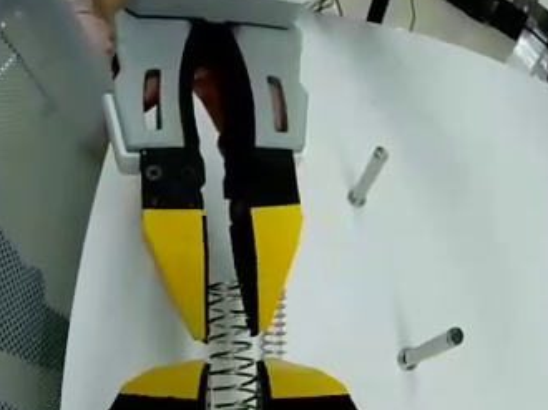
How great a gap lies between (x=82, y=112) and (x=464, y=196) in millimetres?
385

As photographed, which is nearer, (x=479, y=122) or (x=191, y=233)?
(x=191, y=233)

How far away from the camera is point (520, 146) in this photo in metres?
0.438

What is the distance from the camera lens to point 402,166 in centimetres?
33.9

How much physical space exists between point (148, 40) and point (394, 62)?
0.465 meters

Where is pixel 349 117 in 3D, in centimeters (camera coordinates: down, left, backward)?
(-9.6, -8.4, -37.2)

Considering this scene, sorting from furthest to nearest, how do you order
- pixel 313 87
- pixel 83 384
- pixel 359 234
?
pixel 313 87
pixel 359 234
pixel 83 384

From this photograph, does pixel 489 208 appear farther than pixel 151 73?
Yes

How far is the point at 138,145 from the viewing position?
0.117 meters

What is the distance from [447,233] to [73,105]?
0.357 meters

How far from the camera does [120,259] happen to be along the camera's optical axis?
0.224 m

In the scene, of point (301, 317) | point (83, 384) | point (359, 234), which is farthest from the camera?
point (359, 234)

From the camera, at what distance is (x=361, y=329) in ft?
0.749

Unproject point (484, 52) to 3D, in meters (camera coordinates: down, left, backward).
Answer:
(-1.603, -2.312, -3.027)

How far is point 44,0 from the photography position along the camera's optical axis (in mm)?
218

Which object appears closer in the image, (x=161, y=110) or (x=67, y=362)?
(x=161, y=110)

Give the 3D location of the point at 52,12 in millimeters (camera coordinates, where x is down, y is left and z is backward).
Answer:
(-174, 188, -230)

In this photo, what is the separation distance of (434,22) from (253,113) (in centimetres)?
396.5

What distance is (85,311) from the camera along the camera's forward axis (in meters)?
0.196

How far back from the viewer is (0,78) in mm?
184

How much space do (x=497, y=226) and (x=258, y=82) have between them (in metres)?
0.314

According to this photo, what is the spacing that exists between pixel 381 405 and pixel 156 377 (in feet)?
0.562

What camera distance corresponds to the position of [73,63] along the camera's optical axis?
0.265m
